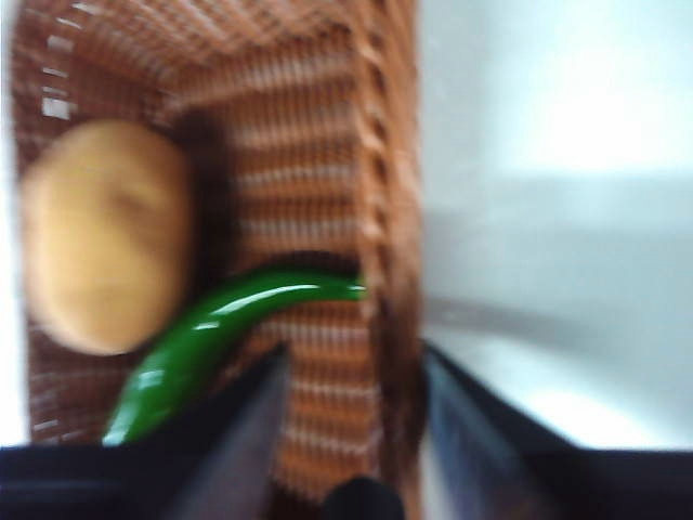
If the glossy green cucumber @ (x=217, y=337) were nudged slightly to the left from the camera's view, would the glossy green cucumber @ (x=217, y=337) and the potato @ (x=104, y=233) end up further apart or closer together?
closer together
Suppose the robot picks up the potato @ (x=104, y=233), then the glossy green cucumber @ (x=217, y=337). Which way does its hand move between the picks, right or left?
right
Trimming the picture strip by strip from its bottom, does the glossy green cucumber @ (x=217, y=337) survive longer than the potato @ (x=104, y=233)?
no
